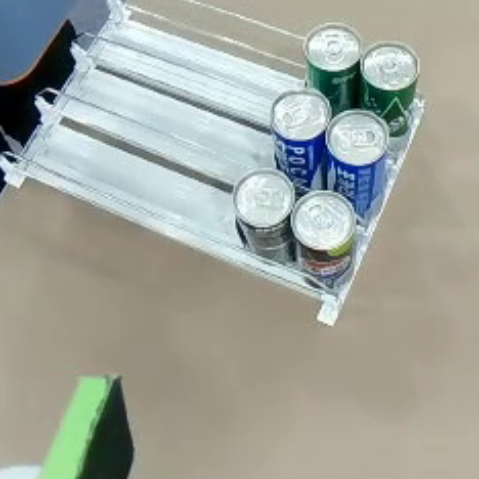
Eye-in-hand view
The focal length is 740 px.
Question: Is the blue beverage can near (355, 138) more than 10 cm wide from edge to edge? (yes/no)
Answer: No.

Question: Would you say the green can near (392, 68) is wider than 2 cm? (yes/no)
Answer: Yes.

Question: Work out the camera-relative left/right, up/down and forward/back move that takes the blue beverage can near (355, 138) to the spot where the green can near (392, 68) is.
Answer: Right 3.3 cm, up 6.1 cm, forward 3.1 cm.

